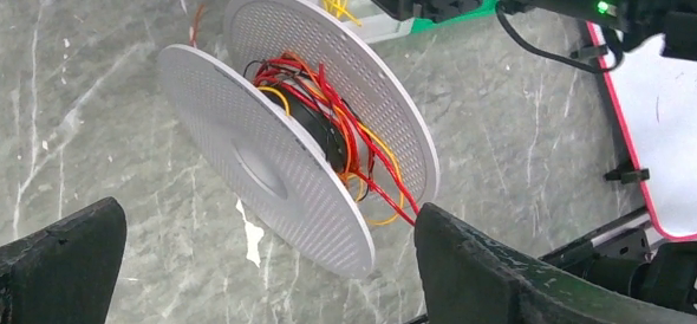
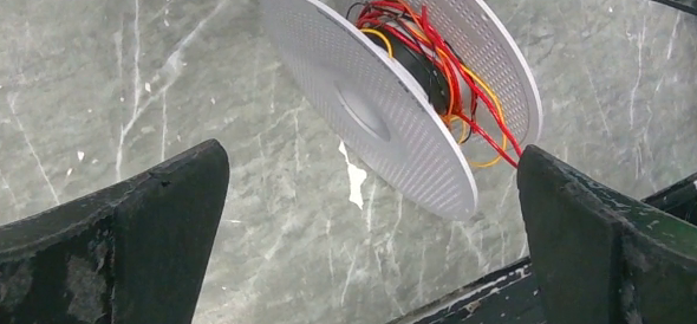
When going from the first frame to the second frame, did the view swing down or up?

down

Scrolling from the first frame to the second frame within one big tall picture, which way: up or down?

down

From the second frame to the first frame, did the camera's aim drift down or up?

up

